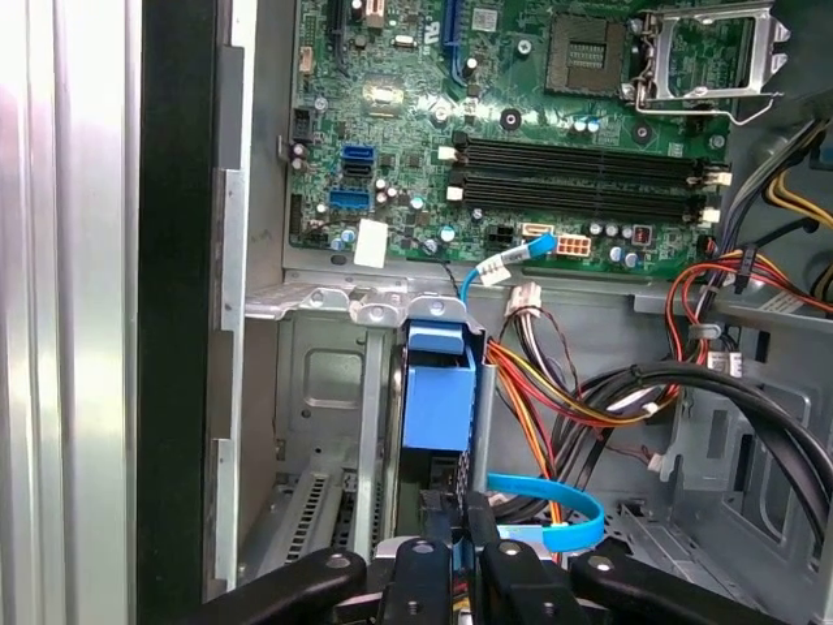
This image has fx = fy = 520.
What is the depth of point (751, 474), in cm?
31.8
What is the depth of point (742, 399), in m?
0.229
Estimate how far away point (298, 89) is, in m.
0.281
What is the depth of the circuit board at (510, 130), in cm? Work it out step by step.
Actual size ≈ 24.3 cm
Edge pixels: (293, 118), (725, 143)
Size in the image = √((725 - 293)² + (143 - 118)²) = 433 px
Depth = focal length · actual size / size in the image = 520 · 24.3 / 433 = 29.2 cm
